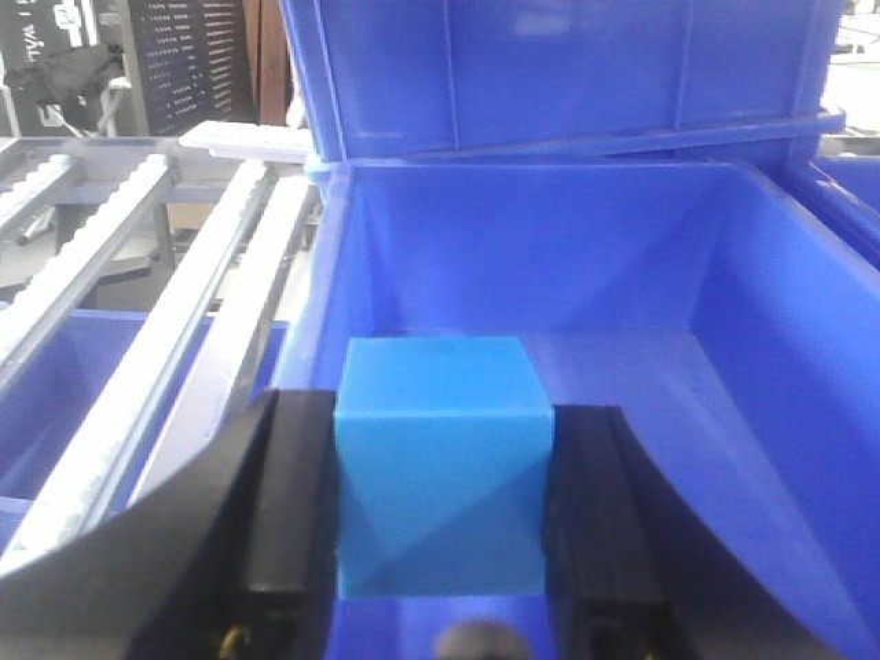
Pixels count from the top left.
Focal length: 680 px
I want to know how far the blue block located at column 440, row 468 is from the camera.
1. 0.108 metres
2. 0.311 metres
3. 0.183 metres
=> 1
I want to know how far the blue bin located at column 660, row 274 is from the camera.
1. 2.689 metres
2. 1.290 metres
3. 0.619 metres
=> 3
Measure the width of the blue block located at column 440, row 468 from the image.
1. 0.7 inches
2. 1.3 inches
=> 2
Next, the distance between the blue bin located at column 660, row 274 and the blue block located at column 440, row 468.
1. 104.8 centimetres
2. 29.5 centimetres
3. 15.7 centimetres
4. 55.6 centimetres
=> 4
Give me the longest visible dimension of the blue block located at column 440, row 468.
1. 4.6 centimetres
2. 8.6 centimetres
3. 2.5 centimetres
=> 1
